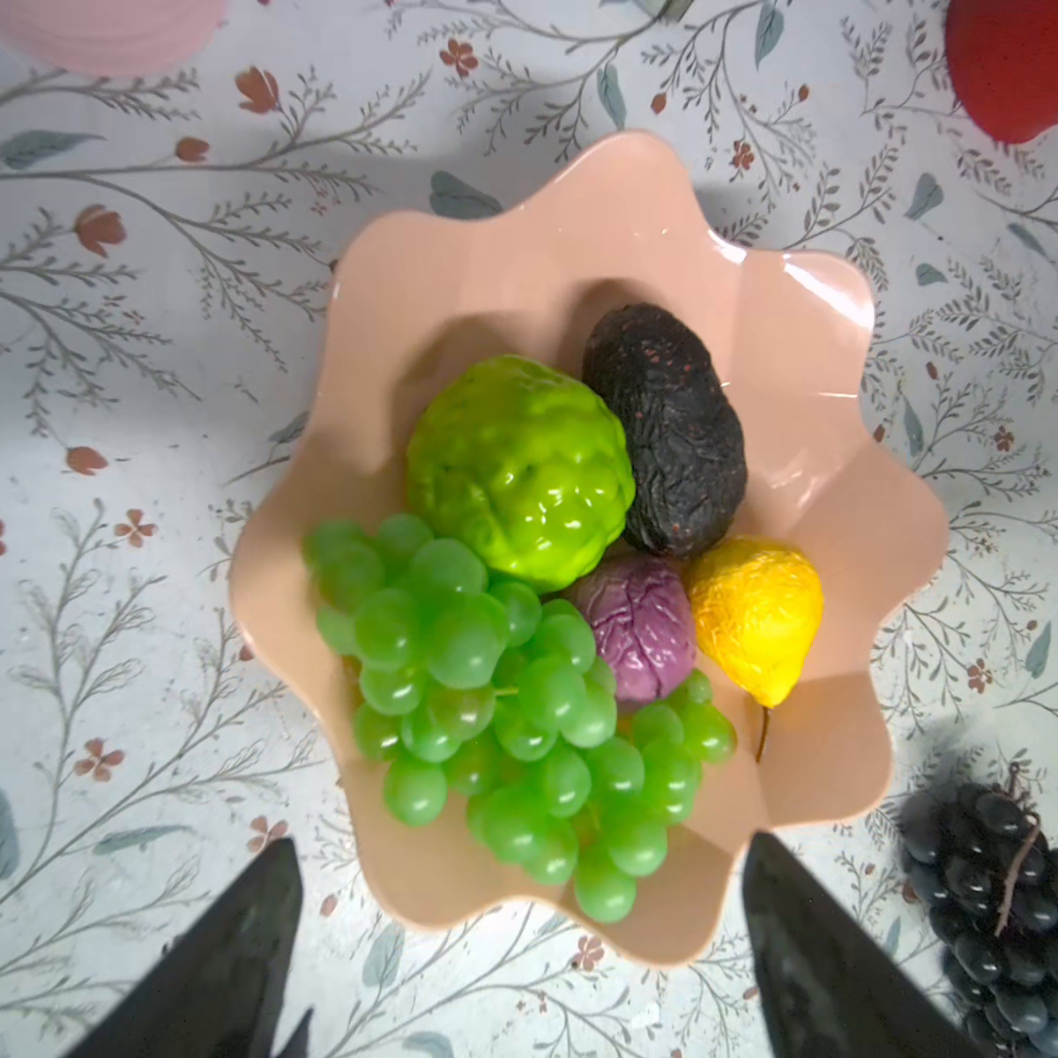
**Suppose a hand passes sideways just in front of the lens, blocking the yellow fruit near (756,592) later than the bumpy lime-green ball near (521,482). From which side, left or right, did it enter?
[A] right
[B] left**
B

**Would pushing the yellow fruit near (756,592) to the left, as seen from the camera, move it toward the bumpy lime-green ball near (521,482)?
[A] yes
[B] no**
A

**Which would use up more space in a suitcase: the yellow fruit near (756,592) or the peach-pink fruit bowl near (450,292)?
[A] the peach-pink fruit bowl
[B] the yellow fruit**
A

**At the same distance, could all of the peach-pink fruit bowl near (450,292) be captured in a frame sized to just contain the yellow fruit near (756,592)?
[A] no
[B] yes**
A

